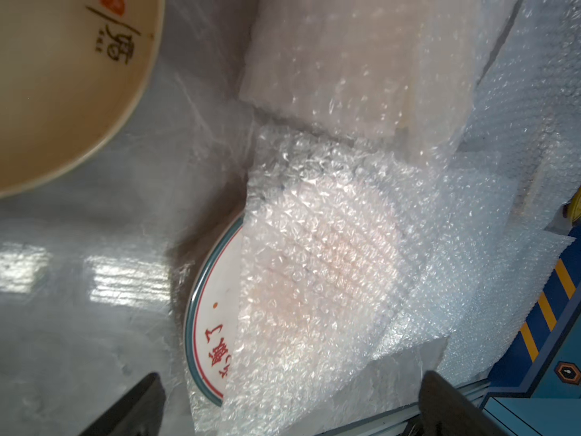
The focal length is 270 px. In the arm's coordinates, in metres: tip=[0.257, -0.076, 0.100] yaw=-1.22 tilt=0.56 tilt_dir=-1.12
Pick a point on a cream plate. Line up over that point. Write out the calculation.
Cream plate: pixel (35, 75)
Going straight down, the gripper lands at: (225, 282)
Error right in the image ≈ -0.055 m
Error up in the image ≈ 0.095 m
Image right, in the arm's axes = (cos(yaw), sin(yaw)) = (cos(-1.22), sin(-1.22)) = (0.344, -0.939)
Image up, in the arm's axes = (-sin(yaw), cos(yaw)) = (0.939, 0.344)
Move = error right * image right + error up * image up = -0.055 * (0.344, -0.939) + 0.095 * (0.939, 0.344) = (0.070, 0.084) m
Target = tip + move = (0.257, -0.076) + (0.070, 0.084) = (0.327, 0.008) m
Distance to move = sqrt(0.070^2 + 0.084^2) = 0.109 m
Lined up before the move (within 0.02 m)? 0.109 >= 0.02, so no
